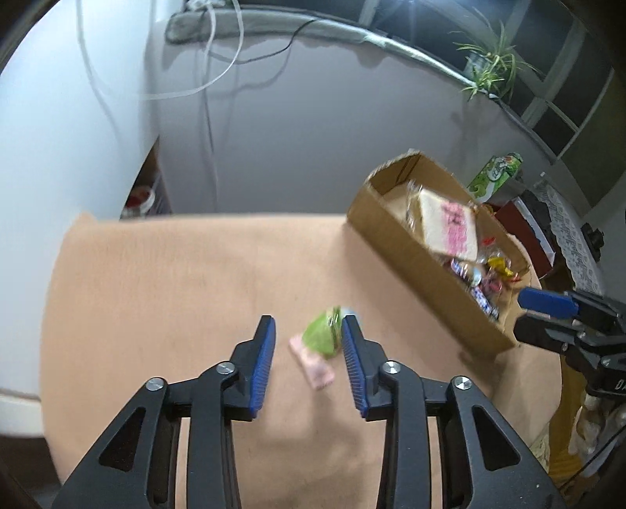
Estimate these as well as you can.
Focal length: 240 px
the spot at (274, 187) depth (from camera): 733 mm.
the tan table cloth at (176, 282) depth (from camera): 199 mm.
the green-wrapped snack at (322, 336) depth (from camera): 191 mm.
